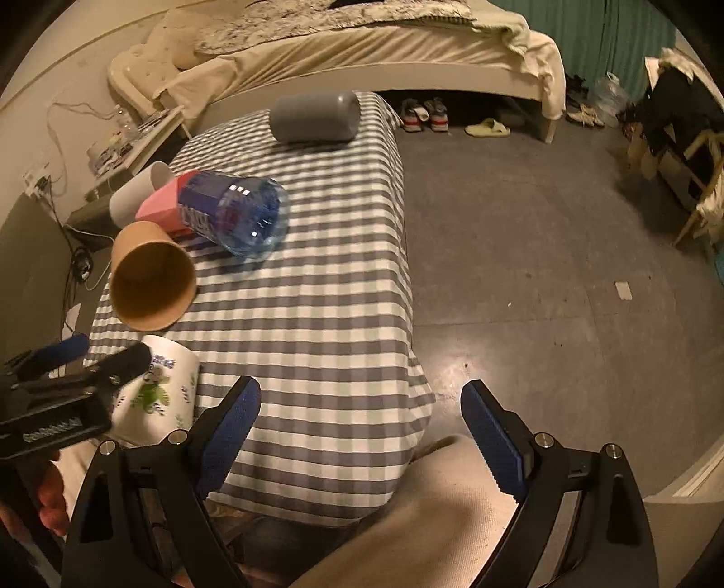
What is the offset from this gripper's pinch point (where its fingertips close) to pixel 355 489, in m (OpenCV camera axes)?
(-0.005, 0.079, 0.017)

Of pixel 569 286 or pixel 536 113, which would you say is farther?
pixel 536 113

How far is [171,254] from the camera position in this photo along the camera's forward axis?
0.243 m

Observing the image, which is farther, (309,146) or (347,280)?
(309,146)

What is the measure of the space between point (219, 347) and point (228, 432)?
14.4 cm

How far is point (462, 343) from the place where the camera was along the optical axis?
0.681 metres

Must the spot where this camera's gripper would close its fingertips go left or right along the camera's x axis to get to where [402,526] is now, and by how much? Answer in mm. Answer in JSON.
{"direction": "right", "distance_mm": 23}

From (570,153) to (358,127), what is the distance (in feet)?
4.703

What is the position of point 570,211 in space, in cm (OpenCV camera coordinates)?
(82.6, -36.8, 82.8)

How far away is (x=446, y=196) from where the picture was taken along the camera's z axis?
3.010 feet

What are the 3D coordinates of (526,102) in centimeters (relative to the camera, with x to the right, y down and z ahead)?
(93.1, -113.6, 105.2)

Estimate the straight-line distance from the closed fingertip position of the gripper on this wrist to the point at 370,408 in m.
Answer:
0.050

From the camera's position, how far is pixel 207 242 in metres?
0.263

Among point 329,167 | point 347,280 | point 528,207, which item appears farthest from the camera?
point 528,207

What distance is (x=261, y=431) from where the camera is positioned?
6.70 inches

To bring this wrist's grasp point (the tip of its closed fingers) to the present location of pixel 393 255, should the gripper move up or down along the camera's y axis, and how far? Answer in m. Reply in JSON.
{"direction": "up", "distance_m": 0.076}

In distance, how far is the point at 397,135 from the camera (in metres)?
1.137

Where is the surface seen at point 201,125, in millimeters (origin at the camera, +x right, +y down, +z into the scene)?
(-797, -886, 1003)

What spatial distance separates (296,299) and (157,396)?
12.8 cm

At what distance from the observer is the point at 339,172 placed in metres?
0.277

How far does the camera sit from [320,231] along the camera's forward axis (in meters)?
0.242

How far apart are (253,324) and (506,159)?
49.01 inches

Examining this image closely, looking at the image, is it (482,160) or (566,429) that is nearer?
(566,429)

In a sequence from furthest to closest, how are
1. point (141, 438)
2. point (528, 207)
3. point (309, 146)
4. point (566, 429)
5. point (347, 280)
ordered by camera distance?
1. point (528, 207)
2. point (566, 429)
3. point (309, 146)
4. point (347, 280)
5. point (141, 438)

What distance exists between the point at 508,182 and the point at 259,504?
119.1 cm

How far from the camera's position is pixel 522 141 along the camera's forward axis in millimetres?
1052

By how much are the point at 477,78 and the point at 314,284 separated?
124.0 cm
